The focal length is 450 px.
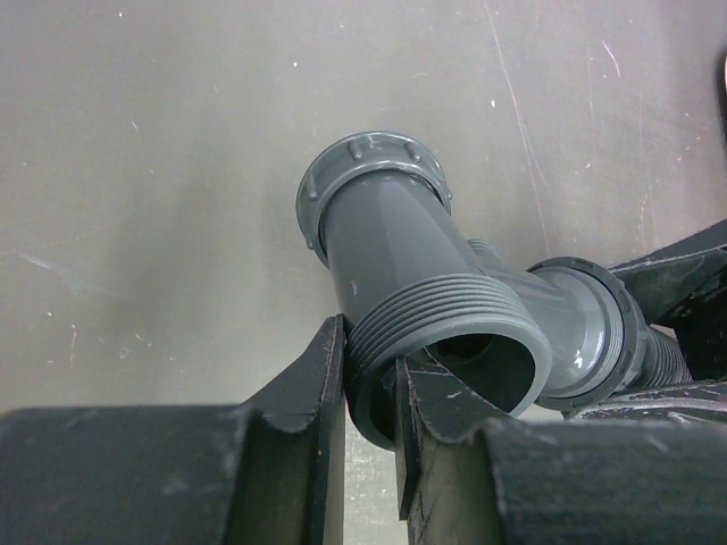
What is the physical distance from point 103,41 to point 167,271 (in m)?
0.14

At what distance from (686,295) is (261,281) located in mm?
232

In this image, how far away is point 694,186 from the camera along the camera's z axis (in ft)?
1.55

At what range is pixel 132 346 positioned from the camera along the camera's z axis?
23.4 cm

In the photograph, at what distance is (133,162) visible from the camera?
0.25m

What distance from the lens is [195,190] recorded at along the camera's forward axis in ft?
0.85

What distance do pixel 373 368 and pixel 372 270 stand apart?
3.5cm

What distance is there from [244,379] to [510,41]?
0.36m

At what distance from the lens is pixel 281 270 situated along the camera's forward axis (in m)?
0.27

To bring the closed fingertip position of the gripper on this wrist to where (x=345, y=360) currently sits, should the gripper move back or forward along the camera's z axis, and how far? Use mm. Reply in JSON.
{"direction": "back", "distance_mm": 32}

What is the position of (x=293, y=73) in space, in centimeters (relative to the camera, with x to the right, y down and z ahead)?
(-5.1, -13.5, 29.7)

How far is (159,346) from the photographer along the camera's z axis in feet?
0.79

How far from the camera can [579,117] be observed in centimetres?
41.3

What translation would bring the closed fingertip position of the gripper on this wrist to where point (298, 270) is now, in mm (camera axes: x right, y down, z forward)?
(-45, -21, 129)

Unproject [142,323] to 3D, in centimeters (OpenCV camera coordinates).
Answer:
(-12.2, 2.7, 23.8)

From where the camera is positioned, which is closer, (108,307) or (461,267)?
(461,267)

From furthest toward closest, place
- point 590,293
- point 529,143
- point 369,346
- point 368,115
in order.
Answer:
point 529,143, point 368,115, point 590,293, point 369,346

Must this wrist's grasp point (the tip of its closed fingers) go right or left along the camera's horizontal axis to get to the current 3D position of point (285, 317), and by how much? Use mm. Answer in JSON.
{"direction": "left", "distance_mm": 52}

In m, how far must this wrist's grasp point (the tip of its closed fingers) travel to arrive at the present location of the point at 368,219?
0.04

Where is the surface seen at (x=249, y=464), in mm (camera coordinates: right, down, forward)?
(-11, 18, 41)

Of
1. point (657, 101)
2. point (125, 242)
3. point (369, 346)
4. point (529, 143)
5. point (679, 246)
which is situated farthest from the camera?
point (657, 101)

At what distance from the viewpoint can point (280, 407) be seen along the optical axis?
0.08 m

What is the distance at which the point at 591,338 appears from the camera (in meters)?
0.17

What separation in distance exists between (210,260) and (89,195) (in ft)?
0.23

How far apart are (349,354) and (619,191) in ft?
1.32

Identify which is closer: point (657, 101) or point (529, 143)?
point (529, 143)
